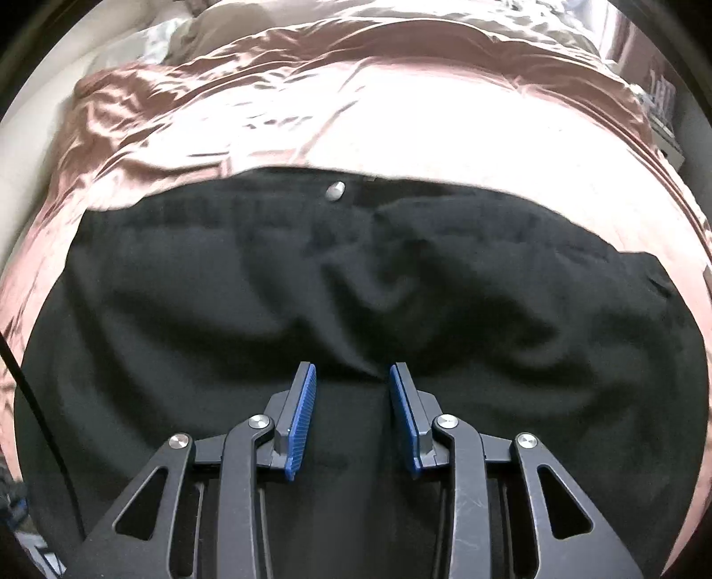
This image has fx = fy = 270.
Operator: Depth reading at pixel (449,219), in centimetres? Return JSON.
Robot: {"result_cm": 12.9}
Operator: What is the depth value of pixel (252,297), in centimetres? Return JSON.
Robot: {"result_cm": 12.5}
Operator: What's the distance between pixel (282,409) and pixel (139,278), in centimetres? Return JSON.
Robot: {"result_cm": 11.8}
